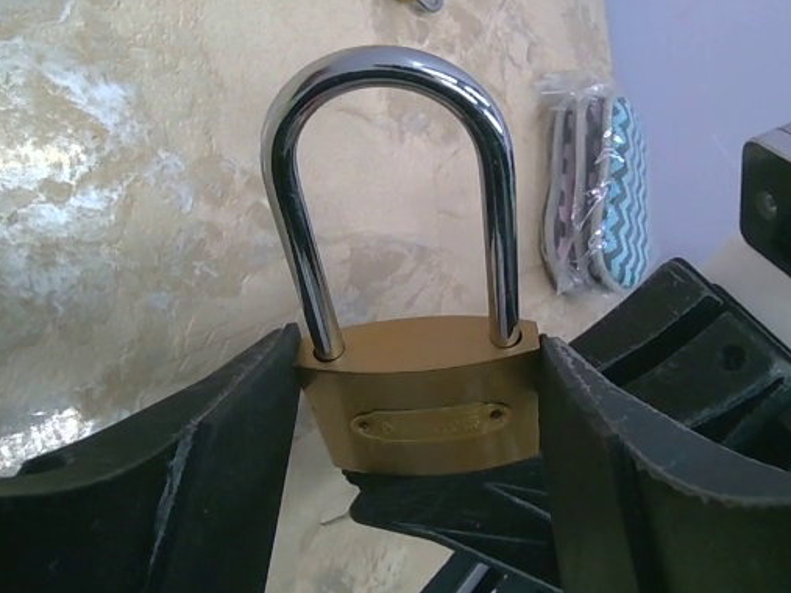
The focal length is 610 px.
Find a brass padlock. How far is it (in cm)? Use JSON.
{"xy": [422, 395], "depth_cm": 13.6}
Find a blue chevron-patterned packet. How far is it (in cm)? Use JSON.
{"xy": [595, 223], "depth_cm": 41.4}
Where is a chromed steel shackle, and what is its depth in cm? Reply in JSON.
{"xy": [345, 71], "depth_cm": 10.1}
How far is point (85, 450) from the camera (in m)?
0.081
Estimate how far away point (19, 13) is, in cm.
16.4
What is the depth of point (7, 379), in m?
0.156
